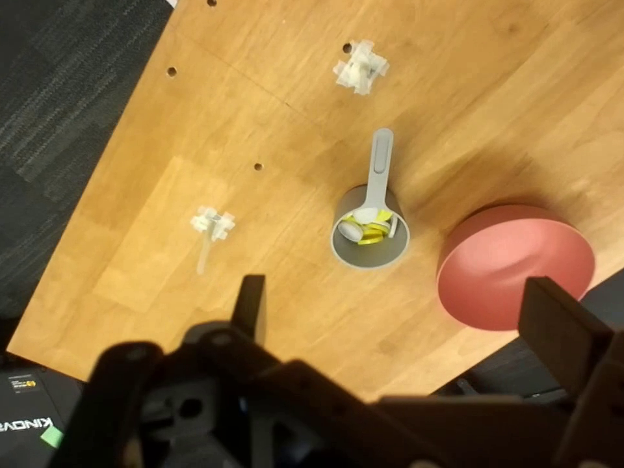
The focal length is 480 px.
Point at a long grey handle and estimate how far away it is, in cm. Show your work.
Position in the image: (382, 137)
Edge pixels: (374, 206), (385, 128)
Size in pixels = sqrt((385 - 374)**2 + (206 - 128)**2) = 79 px
Physical size ~ 8.1 cm
Distance from the camera = focal length * physical size / size in pixels = 480 * 8.1 / 79 = 49.2 cm
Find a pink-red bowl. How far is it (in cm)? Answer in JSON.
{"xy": [512, 244], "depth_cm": 57.7}
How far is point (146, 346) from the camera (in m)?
0.110
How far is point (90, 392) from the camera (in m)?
0.095
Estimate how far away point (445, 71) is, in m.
0.464
